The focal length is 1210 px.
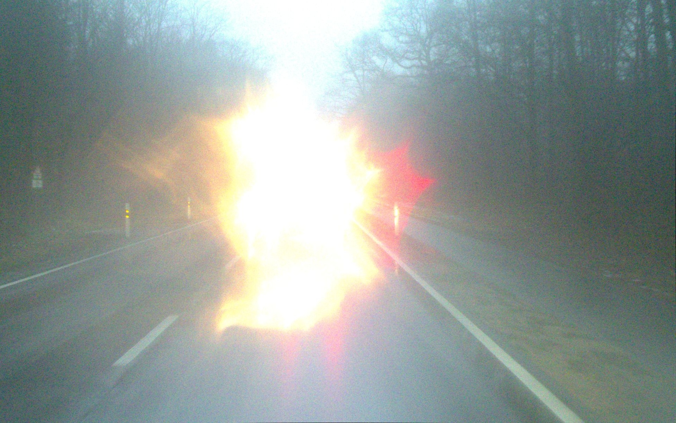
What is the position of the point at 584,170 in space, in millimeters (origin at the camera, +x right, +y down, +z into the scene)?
(7370, -1090, 35761)

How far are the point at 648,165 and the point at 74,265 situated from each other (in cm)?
1848

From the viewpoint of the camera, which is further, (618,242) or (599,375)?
(618,242)

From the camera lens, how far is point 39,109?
62.2 m

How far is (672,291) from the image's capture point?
65.4 ft

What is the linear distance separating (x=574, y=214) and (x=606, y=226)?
563 centimetres

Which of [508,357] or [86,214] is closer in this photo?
[508,357]

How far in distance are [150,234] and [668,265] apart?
18.1 meters

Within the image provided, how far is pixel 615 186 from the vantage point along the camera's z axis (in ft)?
115

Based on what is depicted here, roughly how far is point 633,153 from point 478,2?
397 inches

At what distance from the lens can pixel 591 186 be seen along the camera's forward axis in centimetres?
3562

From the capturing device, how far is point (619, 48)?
3371 cm

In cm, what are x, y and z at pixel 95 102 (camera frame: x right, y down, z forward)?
(-1223, -531, 6143)

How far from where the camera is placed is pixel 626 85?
3522cm

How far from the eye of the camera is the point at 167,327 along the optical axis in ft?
41.6

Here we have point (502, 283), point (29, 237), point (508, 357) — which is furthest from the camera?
point (29, 237)

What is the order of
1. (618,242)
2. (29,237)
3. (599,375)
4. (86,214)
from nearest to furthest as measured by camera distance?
(599,375) < (618,242) < (29,237) < (86,214)

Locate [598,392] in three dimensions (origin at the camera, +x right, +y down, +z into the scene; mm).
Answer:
(2050, 1436, 9437)

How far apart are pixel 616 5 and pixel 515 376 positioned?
27431 mm

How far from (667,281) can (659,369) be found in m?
10.4

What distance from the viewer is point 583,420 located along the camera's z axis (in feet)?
26.0

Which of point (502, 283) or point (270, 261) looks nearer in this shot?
point (502, 283)

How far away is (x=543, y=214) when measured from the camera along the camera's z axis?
4398 centimetres
